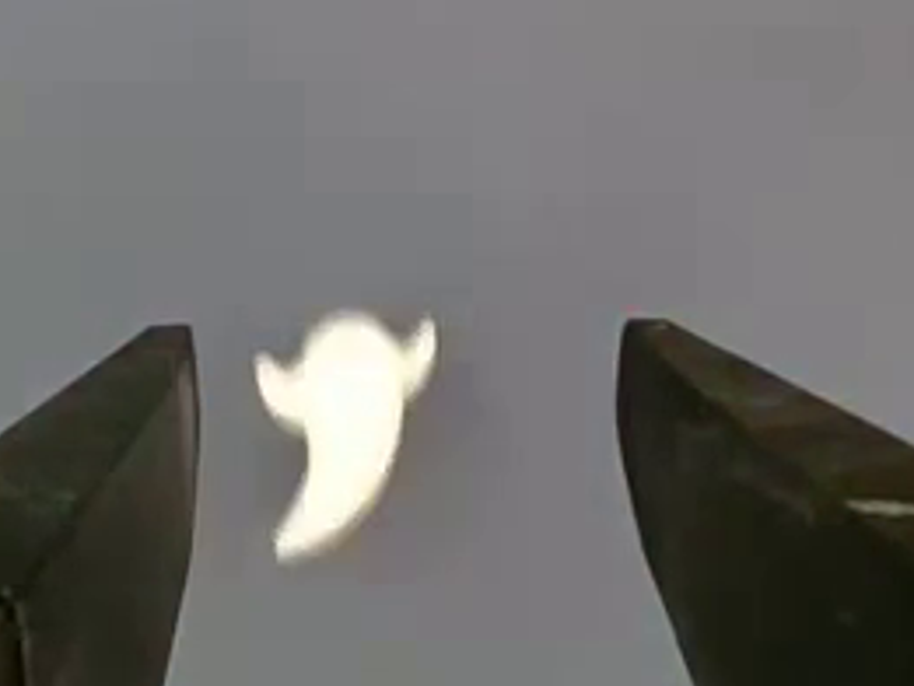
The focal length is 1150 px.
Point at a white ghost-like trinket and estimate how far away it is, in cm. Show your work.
Pixel: (341, 421)
Edge pixels: (341, 312), (365, 517)
Size in the image = √((365 − 341)² + (517 − 312)²) = 206 px
Real size ≈ 2.9 cm
Distance from the camera = focal length × real size / size in the image = 1150 × 2.9 / 206 = 16.2 cm
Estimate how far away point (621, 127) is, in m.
0.16
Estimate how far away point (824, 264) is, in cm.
16.6
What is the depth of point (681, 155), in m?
0.16
